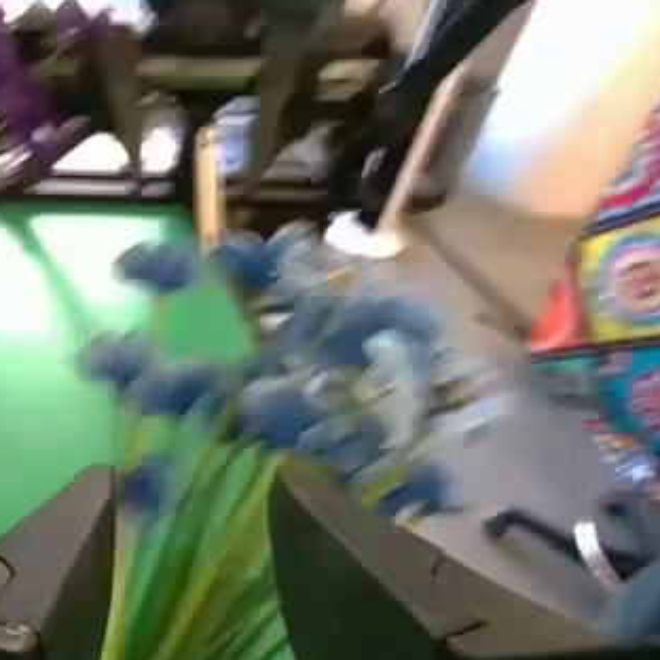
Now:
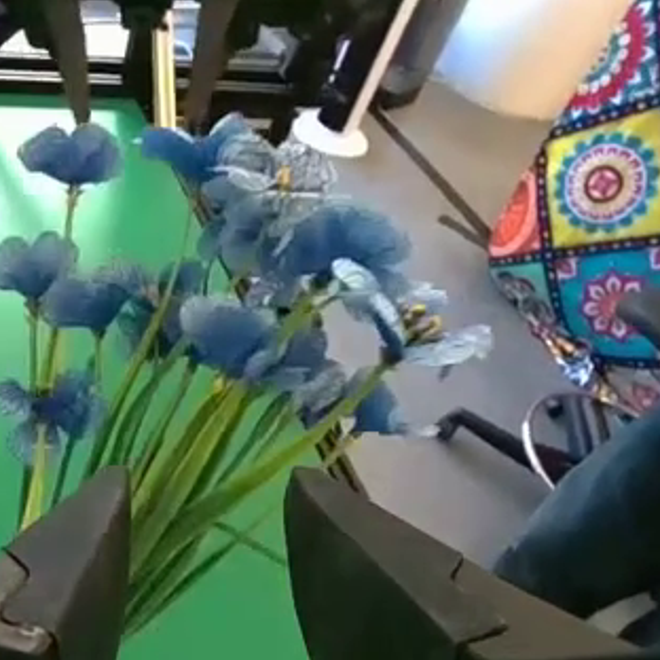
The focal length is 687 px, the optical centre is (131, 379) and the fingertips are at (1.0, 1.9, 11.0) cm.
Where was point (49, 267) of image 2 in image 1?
[136, 360]
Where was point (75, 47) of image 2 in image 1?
[132, 162]
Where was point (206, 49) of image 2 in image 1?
[255, 161]
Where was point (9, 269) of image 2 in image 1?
[105, 361]
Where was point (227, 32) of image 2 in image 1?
[274, 144]
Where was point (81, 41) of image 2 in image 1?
[137, 156]
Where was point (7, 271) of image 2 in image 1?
[103, 363]
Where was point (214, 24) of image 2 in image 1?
[263, 138]
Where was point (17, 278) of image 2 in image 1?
[112, 369]
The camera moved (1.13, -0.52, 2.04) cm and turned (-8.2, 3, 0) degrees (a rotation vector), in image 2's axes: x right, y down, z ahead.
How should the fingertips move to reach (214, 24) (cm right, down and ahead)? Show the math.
Same point in image 1: (263, 138)
Lens distortion: small
Corrected for the turn = (263, 138) rotated by (8.2, -3, 0) degrees = (233, 24)
Parallax in x = 233 − 214 = 19 px
Pixels from centre = 233 − 131 = 102 px
Depth = (focal length × move right − pixels from centre × move ahead) / parallax = (687 × 1.13 − 102 × 2.04) / 19 = (776.31 − 208.08) / 19 = 568.23 / 19 = 29.9 cm
Right of the camera ≈ 3.7 cm
Down from the camera ≈ -15.6 cm
From the fingertips = (right, down, depth) − fingertips = (3.7, -15.6, 29.9) − (1.0, 1.9, 11.0) = (2.7, -17.5, 18.9) cm
Between the fingers? no
